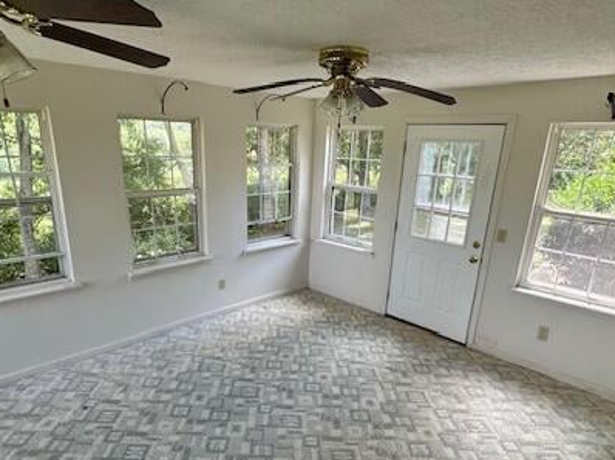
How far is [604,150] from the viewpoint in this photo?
2.95 metres

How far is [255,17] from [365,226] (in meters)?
3.03

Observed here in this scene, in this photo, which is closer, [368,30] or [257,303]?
[368,30]

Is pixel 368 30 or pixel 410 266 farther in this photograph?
pixel 410 266

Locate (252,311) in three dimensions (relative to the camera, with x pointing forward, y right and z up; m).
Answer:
(4.36, -0.61, -0.92)

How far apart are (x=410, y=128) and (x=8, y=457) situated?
3.95 m

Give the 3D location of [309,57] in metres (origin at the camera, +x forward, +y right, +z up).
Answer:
(2.44, 0.01, 0.98)

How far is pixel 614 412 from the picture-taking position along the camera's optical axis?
279 cm

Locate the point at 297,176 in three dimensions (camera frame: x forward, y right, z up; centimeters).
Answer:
(468, -12, 58)

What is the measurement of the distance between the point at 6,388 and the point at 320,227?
132 inches

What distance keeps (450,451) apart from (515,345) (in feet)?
4.72

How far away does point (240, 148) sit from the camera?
13.4 ft

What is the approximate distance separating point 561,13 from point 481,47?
54cm

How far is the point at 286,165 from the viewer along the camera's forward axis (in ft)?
15.2

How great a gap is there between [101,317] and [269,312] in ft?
5.56

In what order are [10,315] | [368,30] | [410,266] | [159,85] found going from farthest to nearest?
1. [410,266]
2. [159,85]
3. [10,315]
4. [368,30]

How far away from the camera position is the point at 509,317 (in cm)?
341

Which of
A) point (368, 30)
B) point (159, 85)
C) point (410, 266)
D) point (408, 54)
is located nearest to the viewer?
point (368, 30)

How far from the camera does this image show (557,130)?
3.14 m

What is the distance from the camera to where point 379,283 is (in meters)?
4.37

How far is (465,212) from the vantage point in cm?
365

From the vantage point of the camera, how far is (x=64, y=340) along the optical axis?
312 centimetres

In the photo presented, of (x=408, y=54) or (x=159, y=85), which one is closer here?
(x=408, y=54)
